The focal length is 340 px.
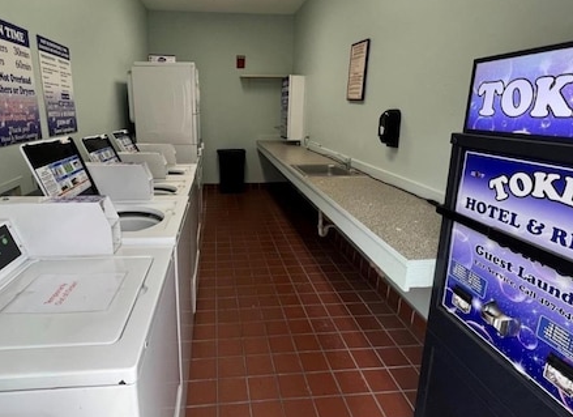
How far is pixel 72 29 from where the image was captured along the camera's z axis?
225cm

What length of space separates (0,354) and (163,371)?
50 centimetres

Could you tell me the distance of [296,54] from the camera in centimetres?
537

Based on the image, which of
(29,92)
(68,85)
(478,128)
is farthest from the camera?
(68,85)

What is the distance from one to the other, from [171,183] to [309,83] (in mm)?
3003

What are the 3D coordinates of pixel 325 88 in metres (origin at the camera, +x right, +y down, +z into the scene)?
(0.45, -1.46, 4.09)

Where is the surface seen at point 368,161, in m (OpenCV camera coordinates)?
(0.68, -0.41, 2.99)

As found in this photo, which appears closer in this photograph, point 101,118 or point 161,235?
point 161,235

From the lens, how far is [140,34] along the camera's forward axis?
4.45 m

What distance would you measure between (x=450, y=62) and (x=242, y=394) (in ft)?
7.02

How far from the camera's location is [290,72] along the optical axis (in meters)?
5.67

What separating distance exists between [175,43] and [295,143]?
250 cm

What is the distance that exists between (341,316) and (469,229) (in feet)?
5.18

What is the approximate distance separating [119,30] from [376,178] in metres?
3.14

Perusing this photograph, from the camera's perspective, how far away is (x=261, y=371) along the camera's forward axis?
199 centimetres

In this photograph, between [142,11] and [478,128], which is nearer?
[478,128]

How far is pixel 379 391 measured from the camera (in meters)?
1.94

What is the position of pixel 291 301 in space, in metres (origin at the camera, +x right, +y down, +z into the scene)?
(0.02, 0.71, 2.70)

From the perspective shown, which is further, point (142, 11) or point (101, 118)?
point (142, 11)

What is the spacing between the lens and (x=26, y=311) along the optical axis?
0.84 m

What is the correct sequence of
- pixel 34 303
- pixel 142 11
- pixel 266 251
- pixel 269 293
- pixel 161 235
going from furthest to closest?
pixel 142 11
pixel 266 251
pixel 269 293
pixel 161 235
pixel 34 303

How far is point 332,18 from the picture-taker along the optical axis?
376 cm

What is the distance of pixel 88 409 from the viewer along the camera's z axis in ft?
2.29
